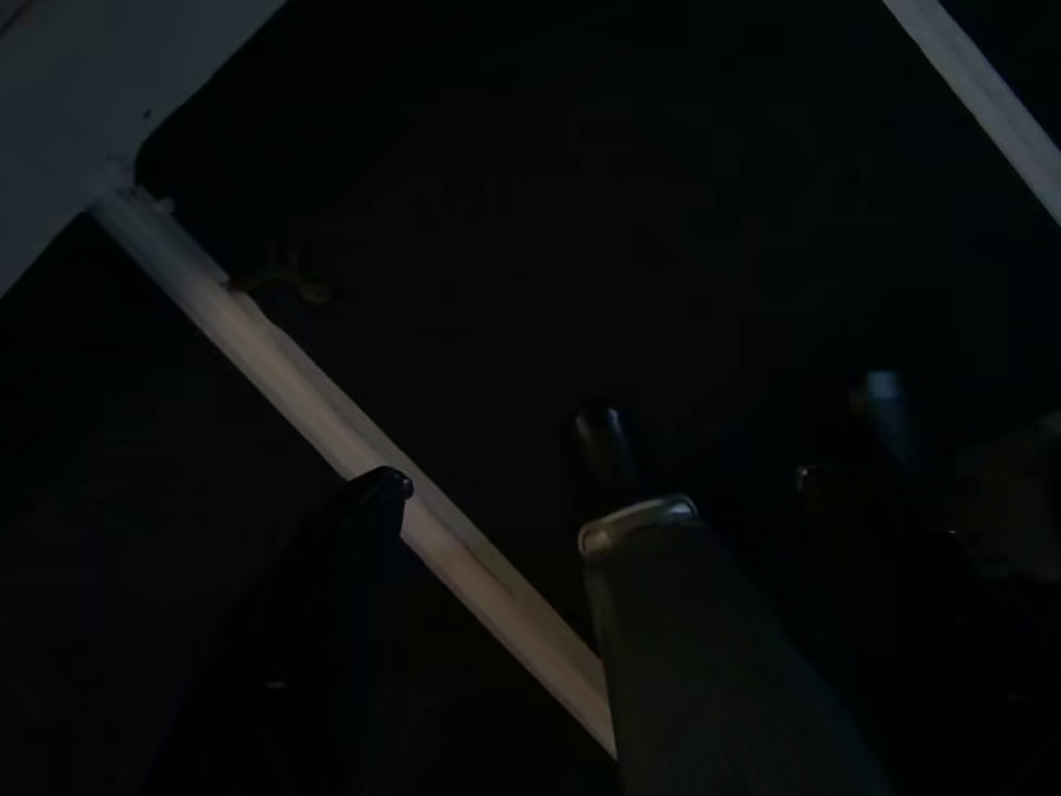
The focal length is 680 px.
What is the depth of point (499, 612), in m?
0.708
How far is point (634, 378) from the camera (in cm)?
68.0
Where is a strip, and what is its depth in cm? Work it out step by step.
Location: (1003, 116)
Opposite edges: (972, 112), (1005, 85)
Size in the image = sqrt((1005 - 972)^2 + (112 - 85)^2) = 43 px
Actual size: about 3.9 cm
Distance from the camera = focal length * actual size / size in the image = 680 * 3.9 / 43 = 61.7 cm
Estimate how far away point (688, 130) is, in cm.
66.1
